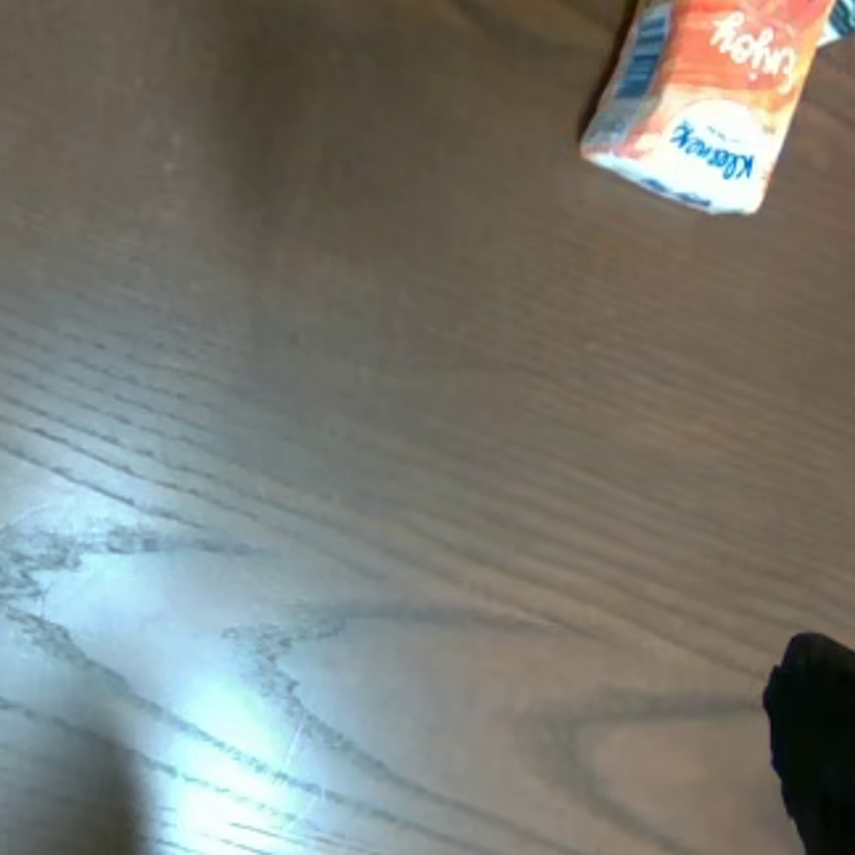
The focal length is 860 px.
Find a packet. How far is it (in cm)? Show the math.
Position in the image: (690, 127)
Edges: (628, 35), (798, 99)
Size in pixels = √((798 − 628)² + (99 − 35)²) = 182 px
Actual size ≈ 5.4 cm
Depth = focal length × actual size ÷ size in pixels = 860 × 5.4 ÷ 182 = 25.5 cm
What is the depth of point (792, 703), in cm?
9.1
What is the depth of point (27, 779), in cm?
28.2
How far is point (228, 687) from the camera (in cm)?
28.8
